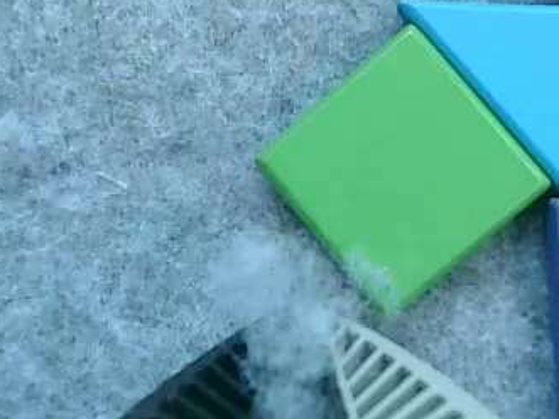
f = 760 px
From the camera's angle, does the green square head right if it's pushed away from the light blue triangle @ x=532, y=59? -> no
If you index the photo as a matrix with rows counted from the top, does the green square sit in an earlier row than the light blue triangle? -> no
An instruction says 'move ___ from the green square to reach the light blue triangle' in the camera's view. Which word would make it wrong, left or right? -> left
